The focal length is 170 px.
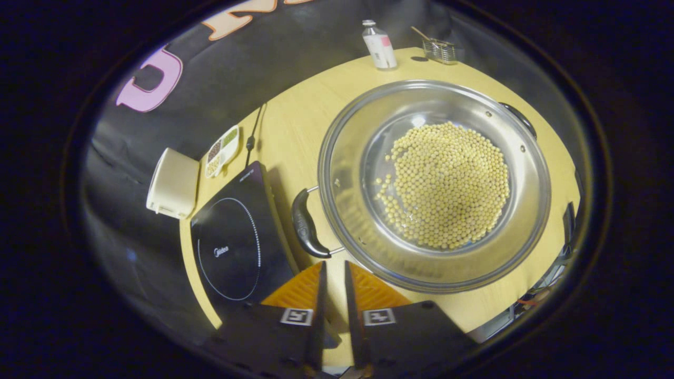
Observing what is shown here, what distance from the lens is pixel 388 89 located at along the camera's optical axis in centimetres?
19.0

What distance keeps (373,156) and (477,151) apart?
16.7 centimetres

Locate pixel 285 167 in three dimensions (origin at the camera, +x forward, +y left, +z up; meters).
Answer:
(0.309, 0.098, 0.058)

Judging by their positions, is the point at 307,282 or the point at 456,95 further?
the point at 456,95

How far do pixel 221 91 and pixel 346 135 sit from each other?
1.483ft

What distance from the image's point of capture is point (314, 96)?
0.366 metres

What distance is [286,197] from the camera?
0.285m

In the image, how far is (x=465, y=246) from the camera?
154 mm

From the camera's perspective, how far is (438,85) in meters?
0.157

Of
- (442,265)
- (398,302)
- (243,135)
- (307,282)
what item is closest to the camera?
(398,302)

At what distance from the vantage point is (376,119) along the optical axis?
219 mm

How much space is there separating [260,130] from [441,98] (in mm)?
422

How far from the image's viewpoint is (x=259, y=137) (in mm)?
379

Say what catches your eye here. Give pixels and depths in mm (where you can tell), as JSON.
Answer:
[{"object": "wire basket", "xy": [441, 51]}, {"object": "small bottle", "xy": [380, 46]}, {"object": "steel pot", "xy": [344, 173], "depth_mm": 207}, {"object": "black induction cooktop", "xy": [231, 247], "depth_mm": 222}]

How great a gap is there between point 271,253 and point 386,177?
0.641 feet

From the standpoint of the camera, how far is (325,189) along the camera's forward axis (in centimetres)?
17.9

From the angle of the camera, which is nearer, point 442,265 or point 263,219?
point 442,265

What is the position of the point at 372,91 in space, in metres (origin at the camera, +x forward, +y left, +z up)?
(0.198, -0.050, 0.168)
